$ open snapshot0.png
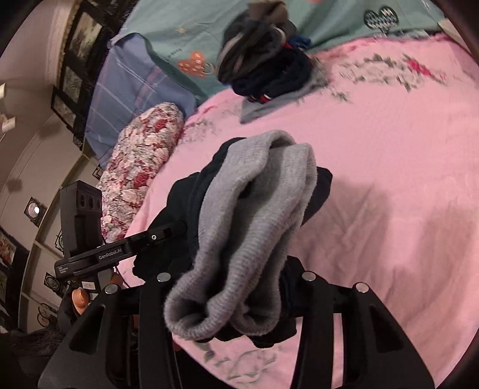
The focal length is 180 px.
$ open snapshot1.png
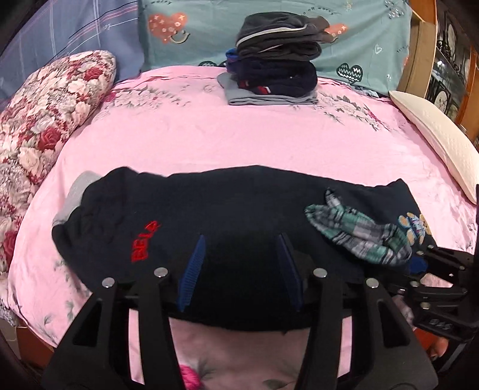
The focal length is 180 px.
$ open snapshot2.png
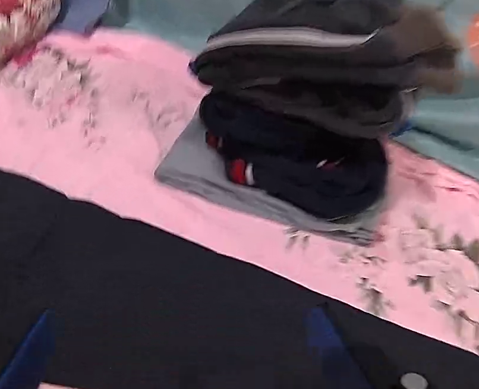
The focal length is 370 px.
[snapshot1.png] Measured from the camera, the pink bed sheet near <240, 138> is 0.301 m away.
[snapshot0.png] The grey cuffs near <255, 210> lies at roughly 0.074 m from the camera.
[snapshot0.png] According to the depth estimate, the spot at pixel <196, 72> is 0.642 m from the camera.
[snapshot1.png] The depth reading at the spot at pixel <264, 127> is 0.328 m.
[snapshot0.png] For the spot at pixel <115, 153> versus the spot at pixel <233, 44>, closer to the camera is the spot at pixel <233, 44>.
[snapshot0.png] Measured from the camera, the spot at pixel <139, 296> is 0.067 m away.
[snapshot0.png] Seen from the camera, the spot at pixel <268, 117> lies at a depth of 0.391 m.
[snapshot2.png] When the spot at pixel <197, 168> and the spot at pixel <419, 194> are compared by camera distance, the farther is the spot at pixel <419, 194>.
